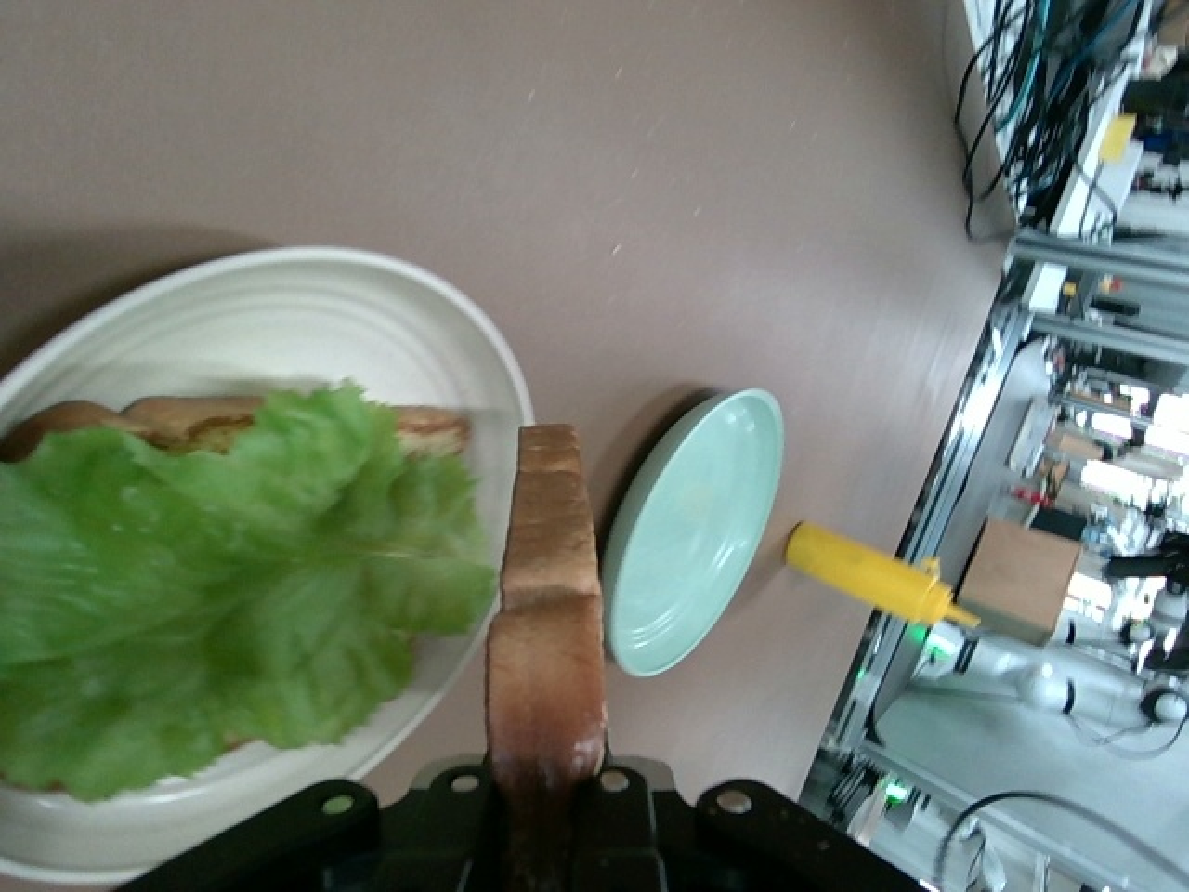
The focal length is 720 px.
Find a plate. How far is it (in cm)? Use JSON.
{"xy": [692, 519], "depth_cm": 49.5}
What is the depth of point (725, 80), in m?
0.36
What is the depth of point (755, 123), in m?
0.40
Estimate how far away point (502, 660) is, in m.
0.12
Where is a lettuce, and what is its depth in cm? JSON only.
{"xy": [205, 603], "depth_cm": 18.1}
